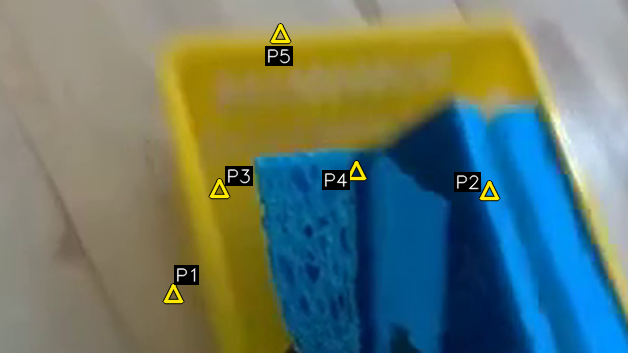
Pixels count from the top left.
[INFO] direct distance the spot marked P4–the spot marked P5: 0.18 metres
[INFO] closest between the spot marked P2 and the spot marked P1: The spot marked P2
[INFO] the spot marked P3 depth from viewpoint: 0.23 metres
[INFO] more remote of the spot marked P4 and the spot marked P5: The spot marked P5
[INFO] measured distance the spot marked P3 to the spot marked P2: 0.09 metres
